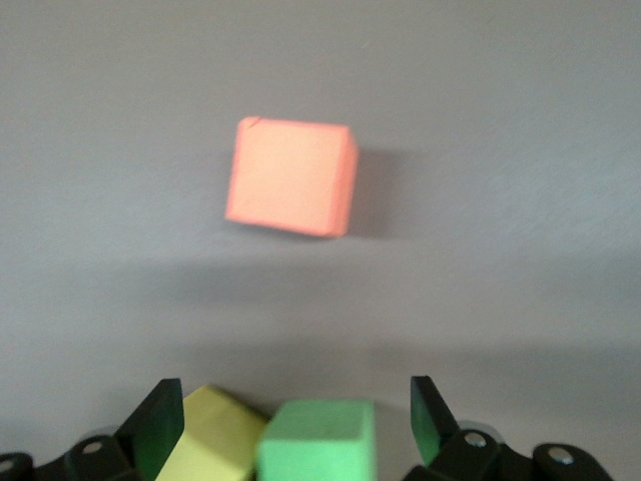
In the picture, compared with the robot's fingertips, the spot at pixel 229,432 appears lower.
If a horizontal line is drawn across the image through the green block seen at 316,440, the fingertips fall above it.
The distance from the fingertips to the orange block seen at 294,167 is 11.3 cm.
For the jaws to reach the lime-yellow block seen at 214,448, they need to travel 5.4 cm left, 7.2 cm down and 6.1 cm forward.
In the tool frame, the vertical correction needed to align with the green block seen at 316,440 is 5.6 cm down.
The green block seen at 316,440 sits 7.2 cm from the gripper's fingertips.
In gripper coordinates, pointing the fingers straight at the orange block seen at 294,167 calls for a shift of 0.4 cm left and 9.4 cm up.
